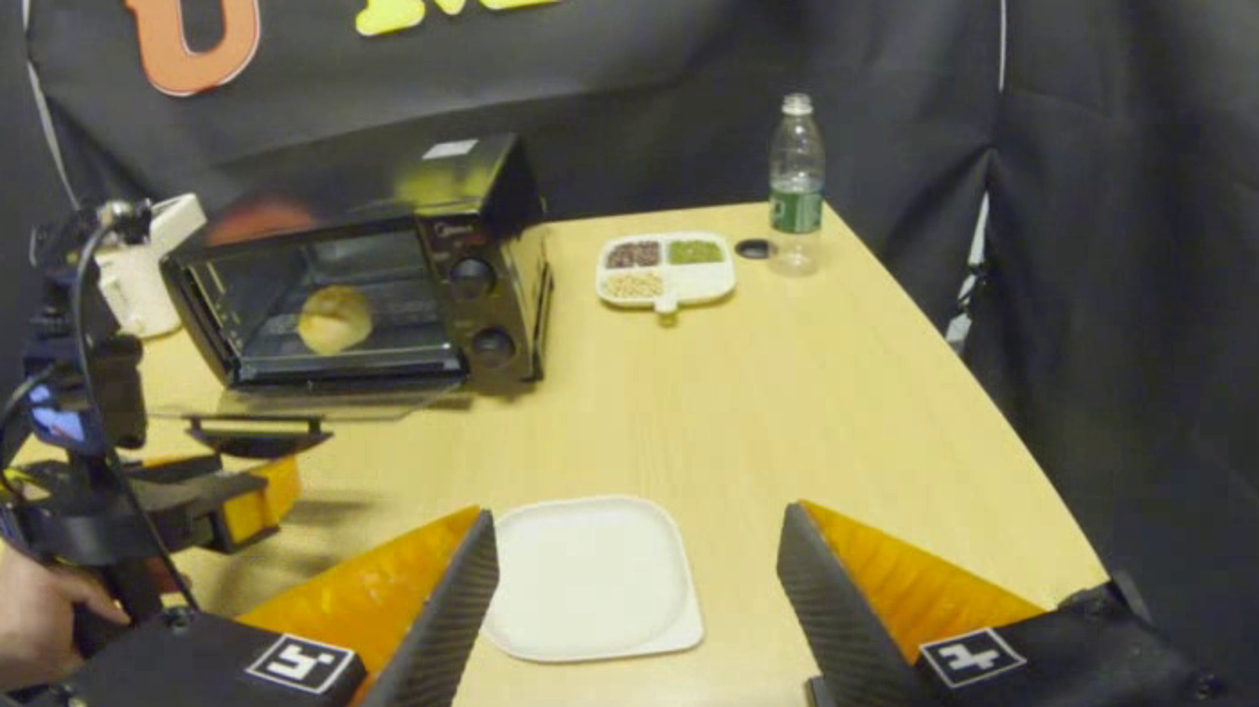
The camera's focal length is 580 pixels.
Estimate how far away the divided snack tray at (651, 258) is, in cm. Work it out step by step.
Physical size ≈ 15.5 cm
Edges: (596, 274), (731, 264)
Size in the image = √((731 − 596)² + (274 − 264)²) = 135 px
Distance = focal length × physical size ÷ size in the image = 580 × 15.5 ÷ 135 = 66.6 cm
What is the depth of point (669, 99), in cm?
88.0
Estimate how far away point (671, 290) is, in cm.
61.6
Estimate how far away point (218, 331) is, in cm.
48.8
